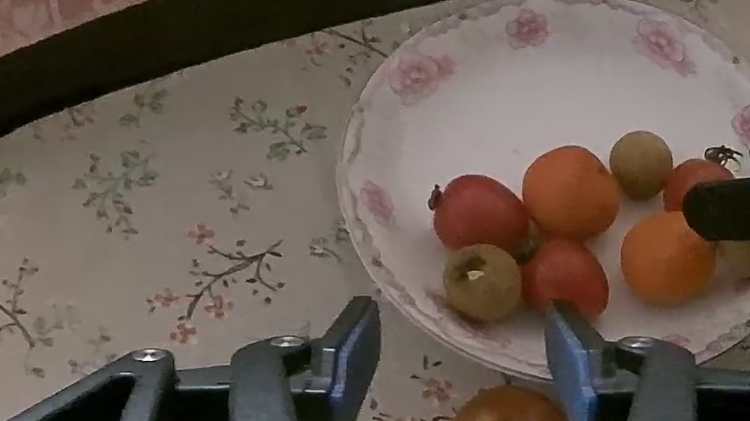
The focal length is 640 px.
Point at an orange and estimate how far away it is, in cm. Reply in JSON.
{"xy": [569, 193], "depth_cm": 22.2}
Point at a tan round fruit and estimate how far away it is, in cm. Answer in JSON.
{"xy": [640, 158], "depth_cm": 24.1}
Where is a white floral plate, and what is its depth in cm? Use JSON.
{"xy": [512, 79], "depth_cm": 28.8}
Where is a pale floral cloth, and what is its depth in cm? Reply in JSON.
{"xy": [169, 212], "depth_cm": 26.0}
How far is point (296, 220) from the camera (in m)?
0.259
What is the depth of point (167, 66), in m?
0.305
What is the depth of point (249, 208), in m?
0.262
